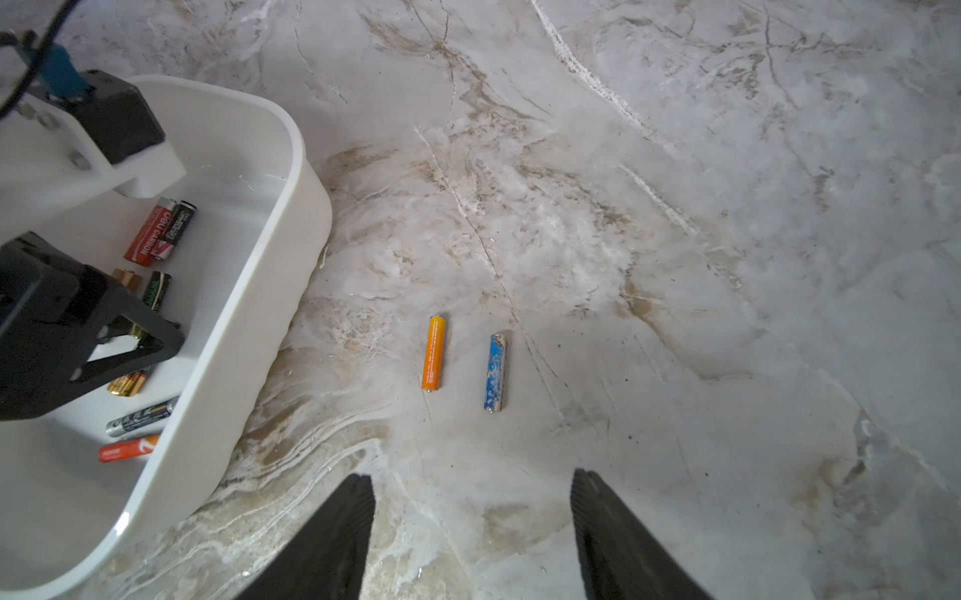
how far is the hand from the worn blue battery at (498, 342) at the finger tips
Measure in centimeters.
11.5 cm
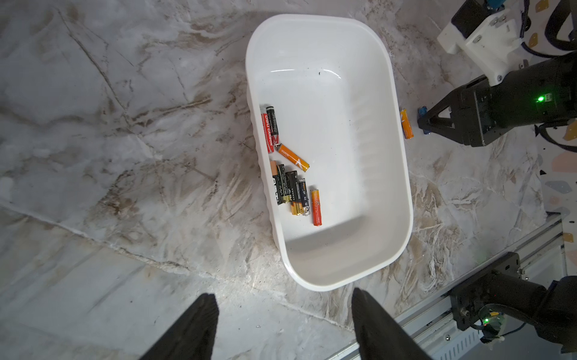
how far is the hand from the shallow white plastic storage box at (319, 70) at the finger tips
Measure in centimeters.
25.6 cm
